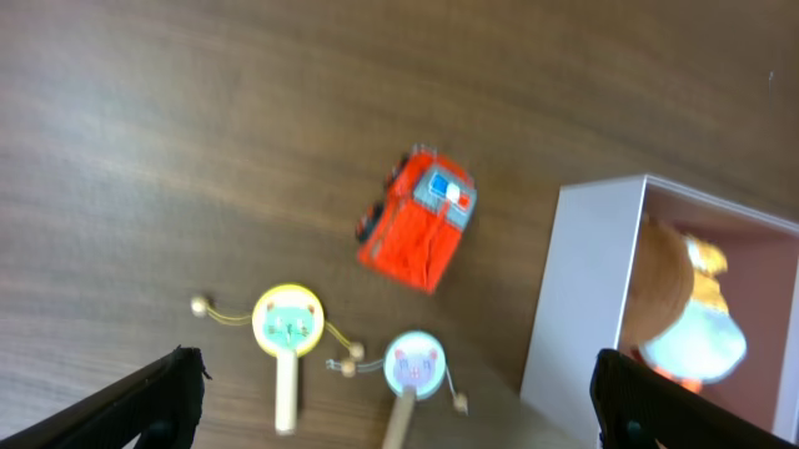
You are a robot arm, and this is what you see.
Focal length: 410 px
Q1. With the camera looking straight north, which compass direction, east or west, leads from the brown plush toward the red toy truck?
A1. west

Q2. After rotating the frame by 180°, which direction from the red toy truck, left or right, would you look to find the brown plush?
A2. left

